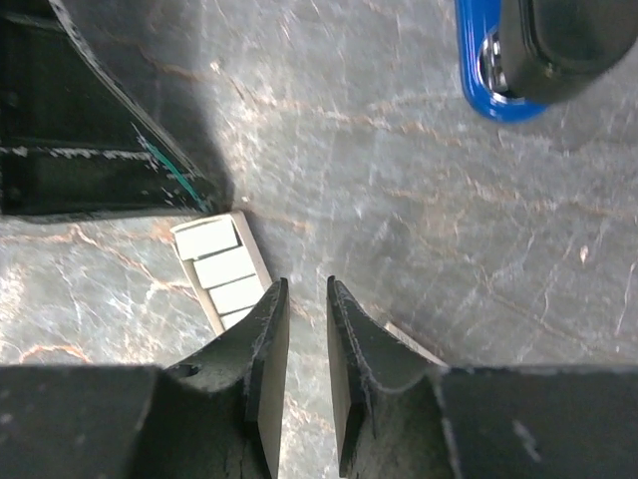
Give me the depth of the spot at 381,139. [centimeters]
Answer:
17.5 centimeters
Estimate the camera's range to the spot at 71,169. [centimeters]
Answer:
14.4 centimeters
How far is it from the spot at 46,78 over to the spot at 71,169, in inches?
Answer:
1.1 inches
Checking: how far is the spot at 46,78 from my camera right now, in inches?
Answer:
5.2 inches
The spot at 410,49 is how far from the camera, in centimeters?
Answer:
16.5 centimeters
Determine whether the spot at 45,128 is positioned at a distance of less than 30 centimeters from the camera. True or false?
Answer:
true
